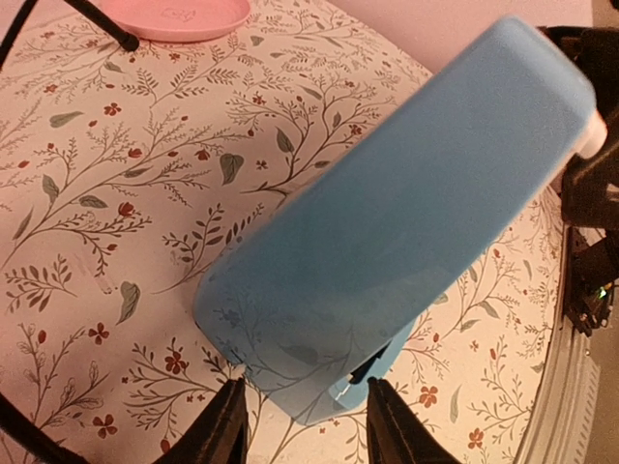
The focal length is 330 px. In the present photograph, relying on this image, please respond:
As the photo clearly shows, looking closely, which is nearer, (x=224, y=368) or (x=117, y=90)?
(x=224, y=368)

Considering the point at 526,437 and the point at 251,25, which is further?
the point at 251,25

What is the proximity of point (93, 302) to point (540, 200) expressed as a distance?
0.573 metres

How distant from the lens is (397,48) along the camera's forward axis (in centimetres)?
52.3

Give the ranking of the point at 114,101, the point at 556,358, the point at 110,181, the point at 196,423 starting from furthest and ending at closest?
the point at 556,358, the point at 114,101, the point at 110,181, the point at 196,423

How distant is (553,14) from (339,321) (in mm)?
598

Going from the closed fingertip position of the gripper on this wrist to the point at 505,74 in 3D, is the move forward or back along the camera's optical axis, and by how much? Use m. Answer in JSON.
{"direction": "back", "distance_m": 0.025}

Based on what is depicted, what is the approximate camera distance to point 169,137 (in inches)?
9.89

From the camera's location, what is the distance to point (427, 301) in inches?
2.94

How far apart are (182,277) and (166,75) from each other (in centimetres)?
21.5

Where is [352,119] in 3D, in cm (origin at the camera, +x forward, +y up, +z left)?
(34.8, 11.9, -5.1)

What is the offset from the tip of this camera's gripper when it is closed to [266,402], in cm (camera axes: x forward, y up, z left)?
(8.3, -5.2, 2.4)

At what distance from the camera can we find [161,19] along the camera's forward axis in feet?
1.094

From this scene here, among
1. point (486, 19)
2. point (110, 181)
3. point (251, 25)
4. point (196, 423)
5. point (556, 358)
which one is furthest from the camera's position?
point (486, 19)

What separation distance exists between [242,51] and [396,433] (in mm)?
398

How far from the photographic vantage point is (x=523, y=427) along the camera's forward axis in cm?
21.9

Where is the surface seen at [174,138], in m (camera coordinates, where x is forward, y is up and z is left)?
(0.253, 0.074, 0.110)

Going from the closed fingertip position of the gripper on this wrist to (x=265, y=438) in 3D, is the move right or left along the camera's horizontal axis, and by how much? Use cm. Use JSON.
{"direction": "left", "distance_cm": 2.4}

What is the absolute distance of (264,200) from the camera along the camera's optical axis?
25.2 cm

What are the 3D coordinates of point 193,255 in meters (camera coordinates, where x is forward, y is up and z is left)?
(0.210, -0.019, 0.075)

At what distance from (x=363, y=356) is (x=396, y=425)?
33 mm

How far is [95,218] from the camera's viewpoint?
0.642ft

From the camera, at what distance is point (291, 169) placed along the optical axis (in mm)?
277

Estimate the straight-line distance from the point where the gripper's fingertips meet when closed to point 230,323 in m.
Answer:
0.061

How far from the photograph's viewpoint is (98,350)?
6.18 inches

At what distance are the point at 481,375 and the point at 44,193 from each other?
0.374 metres

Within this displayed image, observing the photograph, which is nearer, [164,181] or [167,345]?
[167,345]
